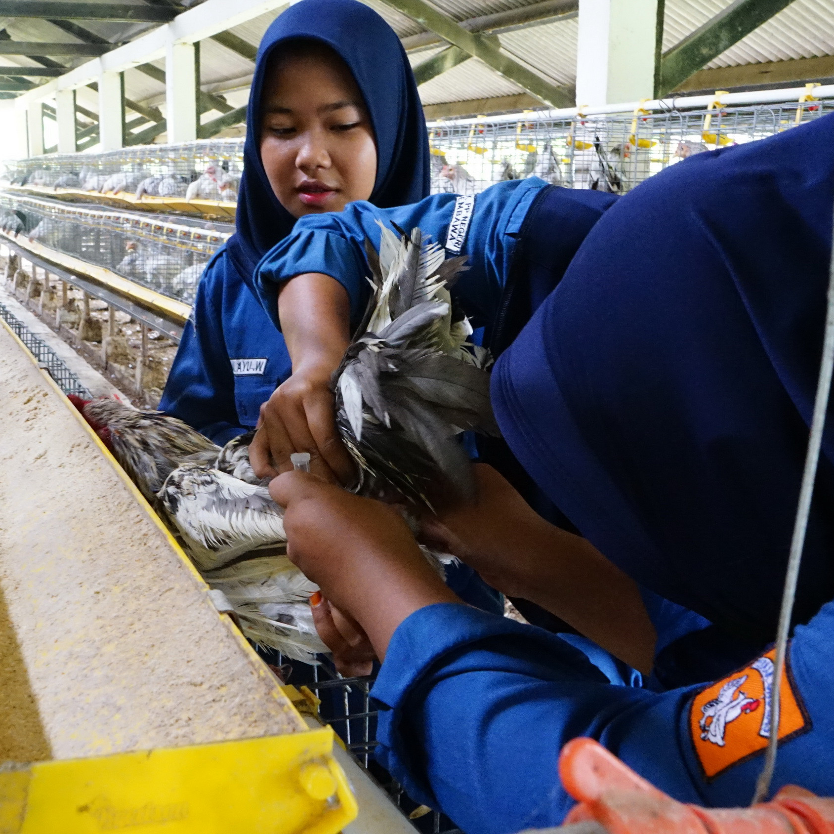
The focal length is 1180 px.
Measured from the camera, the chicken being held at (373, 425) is 937 mm away.
